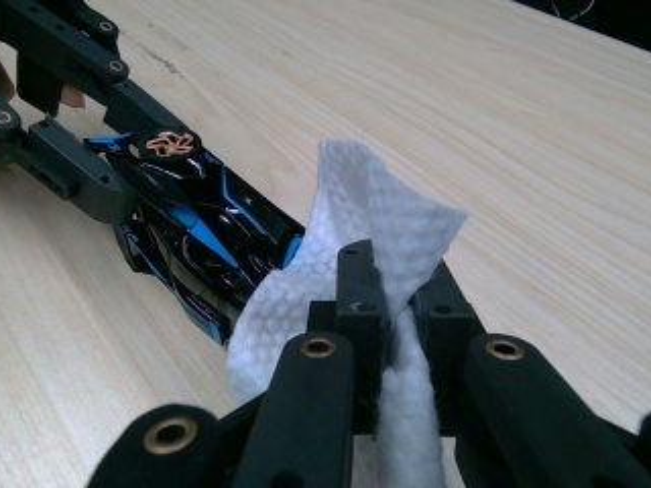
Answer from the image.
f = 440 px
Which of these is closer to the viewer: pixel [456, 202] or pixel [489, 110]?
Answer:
Pixel [456, 202]
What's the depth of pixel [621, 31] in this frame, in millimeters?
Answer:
1430 millimeters
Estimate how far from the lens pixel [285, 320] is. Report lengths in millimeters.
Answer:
102 millimeters
